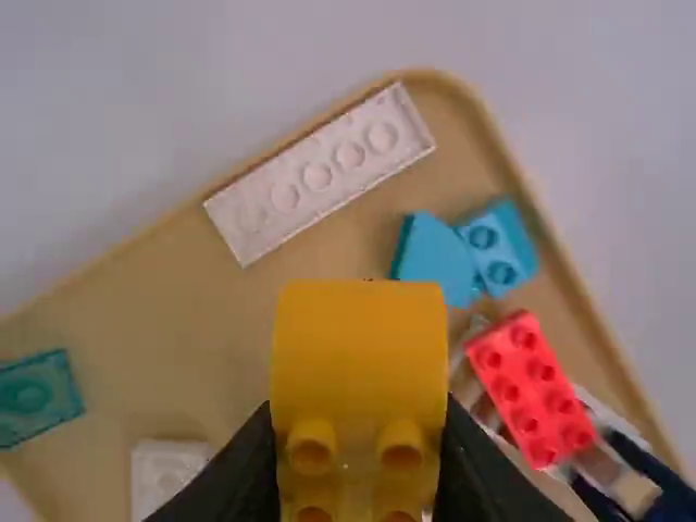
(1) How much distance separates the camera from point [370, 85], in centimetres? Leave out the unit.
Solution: 17.7
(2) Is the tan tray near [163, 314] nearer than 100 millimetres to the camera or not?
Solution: No
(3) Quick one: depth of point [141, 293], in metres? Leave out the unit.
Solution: 0.193
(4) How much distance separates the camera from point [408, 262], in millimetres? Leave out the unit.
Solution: 164
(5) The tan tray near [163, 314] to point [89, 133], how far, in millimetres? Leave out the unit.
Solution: 88
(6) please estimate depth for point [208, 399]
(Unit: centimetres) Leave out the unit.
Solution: 20.0
